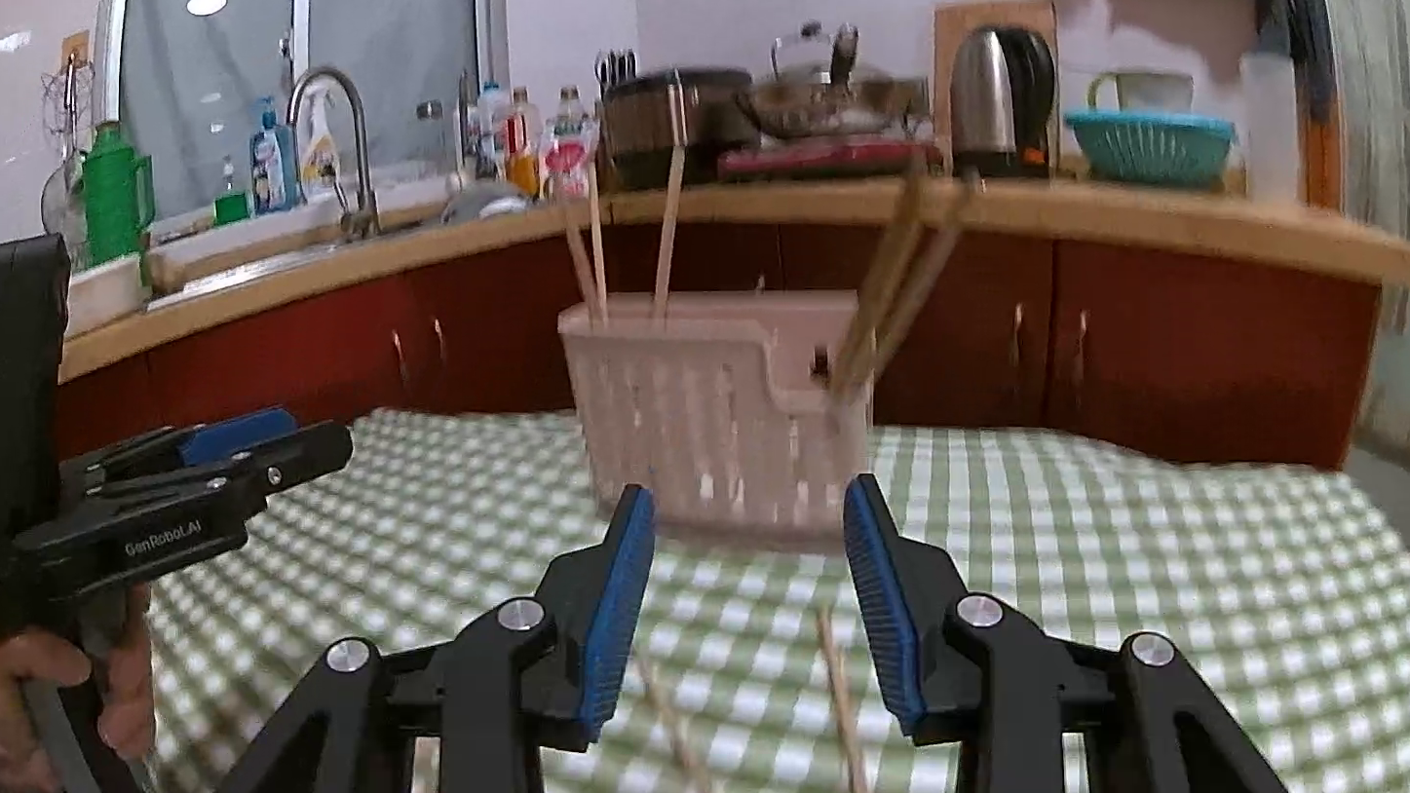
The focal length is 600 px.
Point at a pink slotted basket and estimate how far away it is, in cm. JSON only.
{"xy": [702, 403], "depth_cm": 32.6}
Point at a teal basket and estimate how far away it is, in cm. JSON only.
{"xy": [1151, 149], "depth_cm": 64.9}
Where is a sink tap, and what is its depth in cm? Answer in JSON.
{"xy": [361, 223], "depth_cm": 99.9}
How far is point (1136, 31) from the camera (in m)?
0.787
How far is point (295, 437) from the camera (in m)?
0.159
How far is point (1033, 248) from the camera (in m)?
0.555
